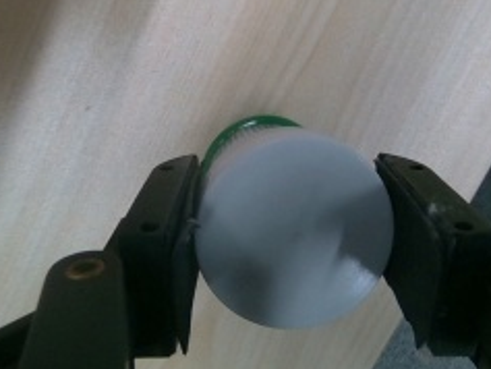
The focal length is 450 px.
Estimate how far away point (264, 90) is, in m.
0.154
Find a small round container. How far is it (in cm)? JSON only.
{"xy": [295, 235], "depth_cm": 8.7}
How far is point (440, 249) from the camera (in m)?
0.073
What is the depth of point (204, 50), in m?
0.149
